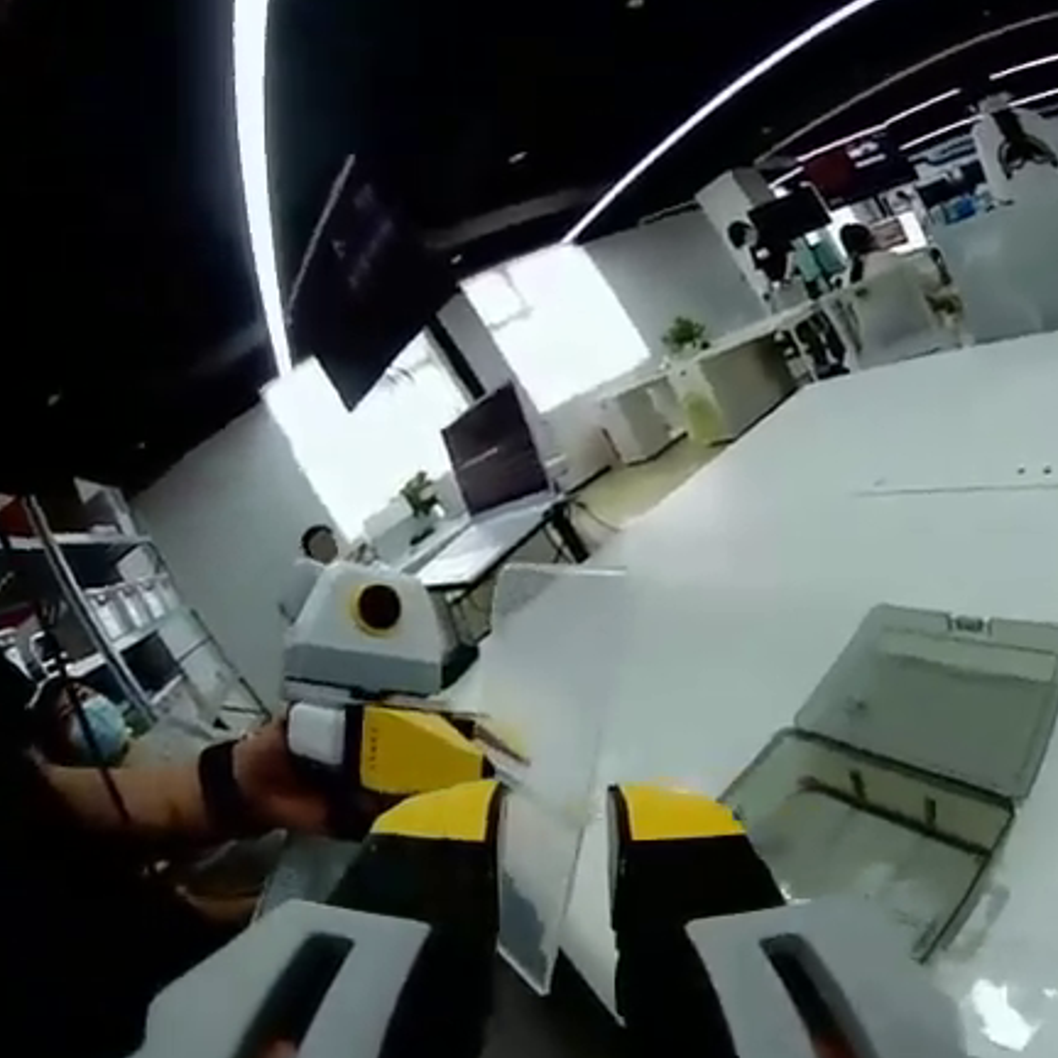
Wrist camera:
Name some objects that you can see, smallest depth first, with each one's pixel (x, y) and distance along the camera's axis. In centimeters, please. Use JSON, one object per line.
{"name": "black wall-mounted television", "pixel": [363, 285], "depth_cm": 85.7}
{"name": "white desk", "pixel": [483, 542], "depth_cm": 101.5}
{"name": "black monitor", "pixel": [495, 459], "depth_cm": 105.9}
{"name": "white office chair", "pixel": [892, 317], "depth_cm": 168.8}
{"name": "green potted plant", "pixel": [420, 495], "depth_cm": 290.7}
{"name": "black monitor", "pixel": [777, 224], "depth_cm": 301.9}
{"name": "green potted plant", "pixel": [684, 334], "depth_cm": 425.0}

